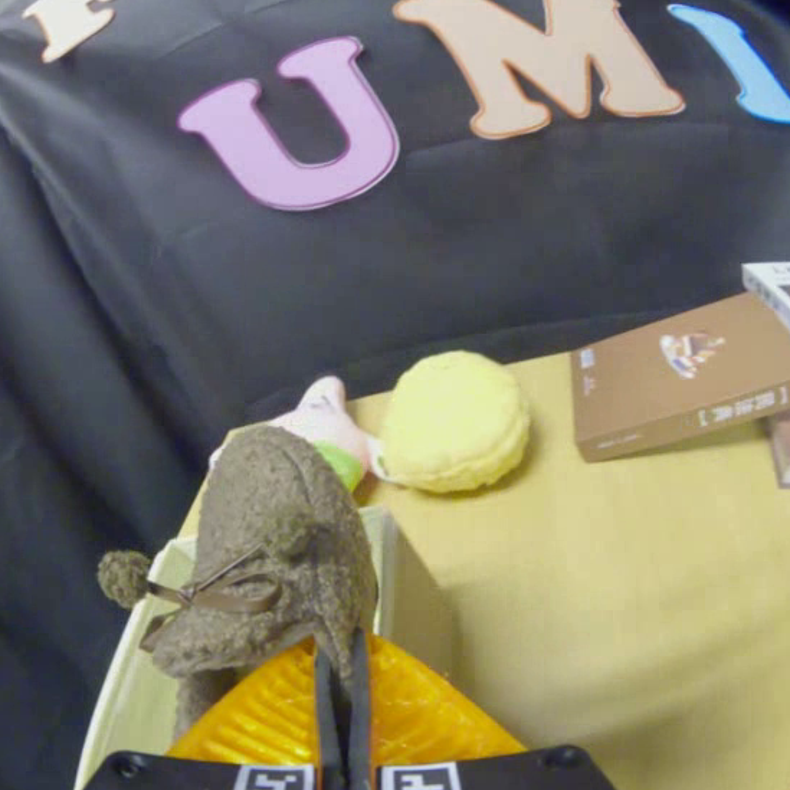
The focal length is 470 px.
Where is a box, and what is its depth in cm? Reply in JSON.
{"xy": [135, 708], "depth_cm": 24.1}
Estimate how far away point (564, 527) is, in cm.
40.9
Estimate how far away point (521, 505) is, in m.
0.449
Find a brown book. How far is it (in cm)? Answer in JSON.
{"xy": [704, 370], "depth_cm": 36.8}
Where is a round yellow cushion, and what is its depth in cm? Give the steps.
Pixel: (455, 428)
Endpoints: (384, 421), (528, 421)
Apparent span = 528 − 384 = 144 px
Physical span ≈ 14.6 cm
Depth = focal length × physical span ÷ apparent span = 470 × 14.6 ÷ 144 = 47.7 cm
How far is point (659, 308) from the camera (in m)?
0.623
